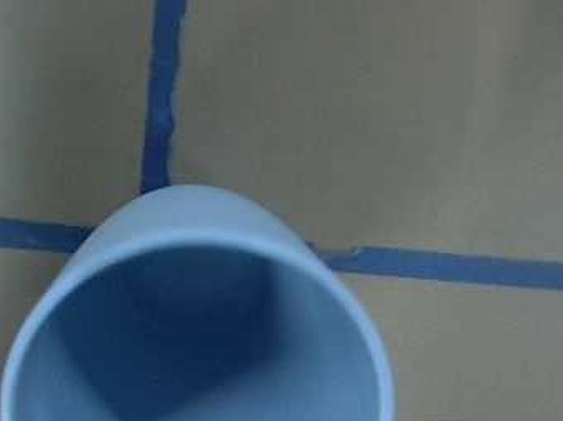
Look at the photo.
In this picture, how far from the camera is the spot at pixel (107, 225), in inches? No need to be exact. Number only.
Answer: 9
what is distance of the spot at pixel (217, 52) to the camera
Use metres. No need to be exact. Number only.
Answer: 0.24
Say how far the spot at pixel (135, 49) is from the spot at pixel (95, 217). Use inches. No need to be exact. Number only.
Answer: 2
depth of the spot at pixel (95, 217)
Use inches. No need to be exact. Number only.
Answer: 10
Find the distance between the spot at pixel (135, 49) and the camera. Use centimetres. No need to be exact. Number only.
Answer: 24
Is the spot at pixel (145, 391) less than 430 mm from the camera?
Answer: yes
